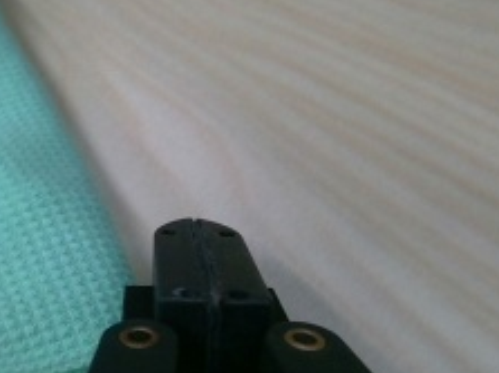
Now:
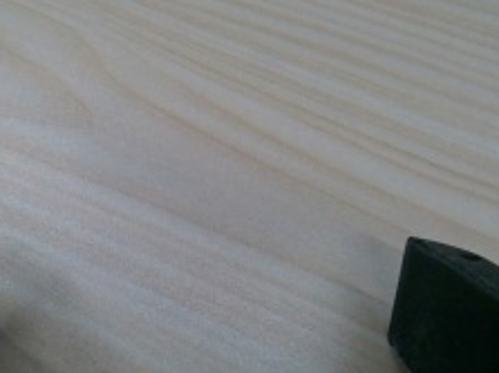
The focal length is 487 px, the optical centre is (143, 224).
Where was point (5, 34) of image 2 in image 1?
[150, 135]
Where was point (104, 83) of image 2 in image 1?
[243, 214]
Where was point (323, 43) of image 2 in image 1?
out of view
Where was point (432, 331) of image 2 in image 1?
on the gripper
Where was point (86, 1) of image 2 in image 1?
[240, 103]
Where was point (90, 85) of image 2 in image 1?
[228, 214]
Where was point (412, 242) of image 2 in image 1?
on the gripper
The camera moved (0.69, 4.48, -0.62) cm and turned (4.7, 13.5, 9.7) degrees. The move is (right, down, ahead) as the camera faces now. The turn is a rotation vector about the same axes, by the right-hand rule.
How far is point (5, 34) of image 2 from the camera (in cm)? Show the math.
In image 1: (150, 135)
Lens distortion: small
Without the rotation = (150, 135) rotated by (-4.7, -13.5, -9.7) degrees = (22, 184)
Shift in y = 184 - 34 = 150 px
Pixels from centre = 184 - 224 = -40 px
Depth = (focal length * move down - pixels from centre * move ahead) / shift = (487 * 4.48 - (-40) * (-0.62)) / 150 = (2181.76 - 24.8) / 150 = 2156.96 / 150 = 14.4 cm
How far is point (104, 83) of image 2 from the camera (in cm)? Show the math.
In image 1: (243, 214)
Lens distortion: small
Without the rotation = (243, 214) rotated by (-4.7, -13.5, -9.7) degrees = (128, 247)
Shift in y = 247 - 83 = 164 px
Pixels from centre = 247 - 224 = 23 px
Depth = (focal length * move down - pixels from centre * move ahead) / shift = (487 * 4.48 - 23 * (-0.62)) / 164 = (2181.76 - (-14.26)) / 164 = 2196.02 / 164 = 13.4 cm
